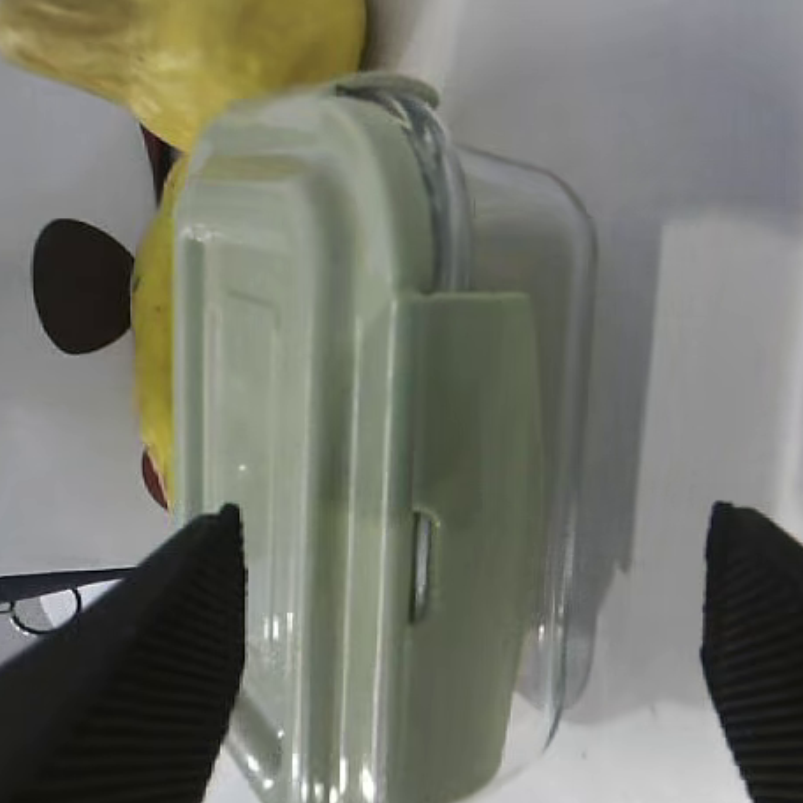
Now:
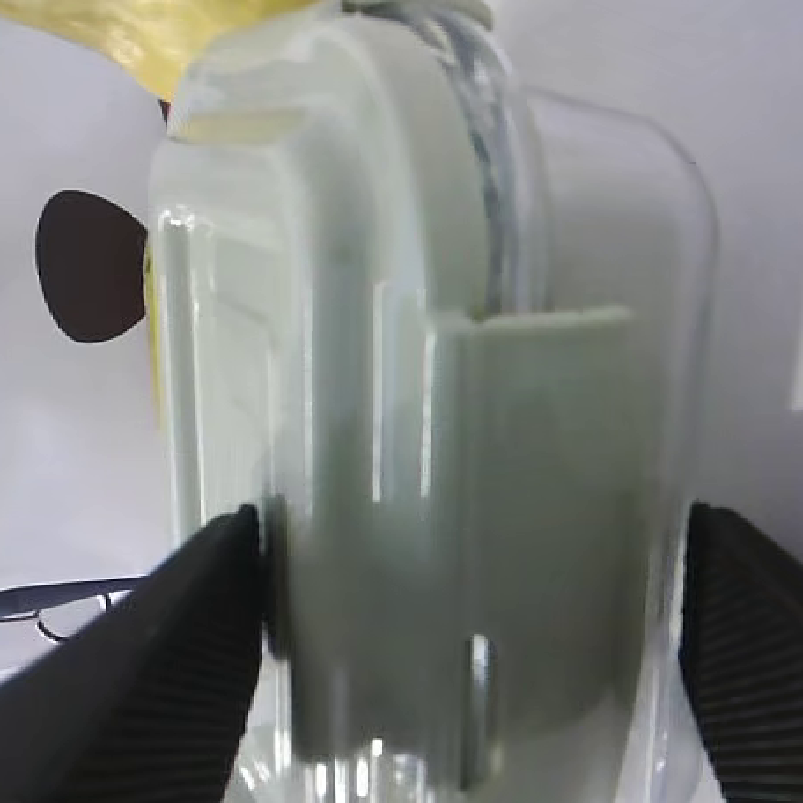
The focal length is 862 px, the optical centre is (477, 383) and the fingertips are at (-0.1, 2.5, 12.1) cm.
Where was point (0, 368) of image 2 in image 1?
out of view
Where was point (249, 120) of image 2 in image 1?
[264, 163]
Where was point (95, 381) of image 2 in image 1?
[82, 388]
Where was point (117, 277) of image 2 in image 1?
[103, 295]
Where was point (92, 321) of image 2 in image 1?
[80, 334]
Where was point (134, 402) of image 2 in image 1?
[115, 406]
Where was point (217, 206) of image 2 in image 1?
[234, 225]
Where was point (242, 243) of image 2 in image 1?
[255, 251]
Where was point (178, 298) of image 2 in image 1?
[194, 297]
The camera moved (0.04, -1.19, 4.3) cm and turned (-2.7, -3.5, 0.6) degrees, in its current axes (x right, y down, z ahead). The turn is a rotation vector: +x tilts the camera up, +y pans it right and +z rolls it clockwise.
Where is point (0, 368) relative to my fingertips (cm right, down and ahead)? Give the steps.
Match in image 1: out of view, so can't triangulate
Estimated depth ≈ 28.1 cm
Right of the camera = (x − centre x) × depth / focal length = (0 − 477) × 28.1 / 862 = -15.5 cm
Down from the camera = (y − centre y) × depth / focal length = (368 − 383) × 28.1 / 862 = -0.5 cm
Offset = (right, down, depth) − fingertips = (-15.5, -0.5, 28.1) − (-0.1, 2.5, 12.1) = (-15.4, -3.0, 16.0) cm
Would closing now pinch that exact spot? no
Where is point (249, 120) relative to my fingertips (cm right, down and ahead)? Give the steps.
Match in image 1: (264, 163)
Lens distortion: small
With the camera's turn undone = (264, 163) rotated by (2.7, 3.5, -0.6) degrees = (314, 124)
Disparity in x = 314 − 249 = 65 px
Pixels from centre = 314 − 477 = -163 px
Depth = (focal length × move right − pixels from centre × move ahead) / disparity = (862 × 0.04 − (-163) × 4.3) / 65 = (34.48 − (-700.9)) / 65 = 735.38 / 65 = 11.3 cm
Right of the camera = (x − centre x) × depth / focal length = (249 − 477) × 11.3 / 862 = -3.0 cm
Down from the camera = (y − centre y) × depth / focal length = (120 − 383) × 11.3 / 862 = -3.4 cm
Offset = (right, down, depth) − fingertips = (-3.0, -3.4, 11.3) − (-0.1, 2.5, 12.1) = (-2.9, -5.9, -0.8) cm
Would closing now pinch that exact spot? no
